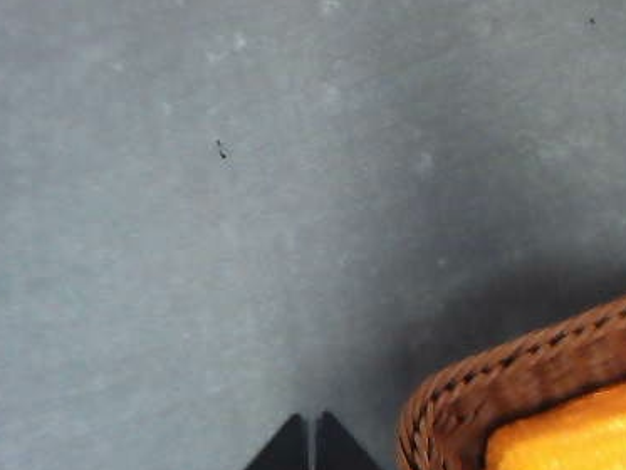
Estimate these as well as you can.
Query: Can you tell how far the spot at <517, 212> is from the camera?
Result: Looks like 423 millimetres.
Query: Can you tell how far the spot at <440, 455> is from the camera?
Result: Looks like 320 millimetres.
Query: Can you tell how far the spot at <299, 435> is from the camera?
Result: Looks like 121 millimetres.
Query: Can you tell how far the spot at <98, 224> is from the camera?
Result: Looks like 501 millimetres.
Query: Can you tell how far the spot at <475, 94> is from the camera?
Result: Looks like 465 millimetres.
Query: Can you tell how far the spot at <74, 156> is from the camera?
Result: Looks like 533 millimetres.
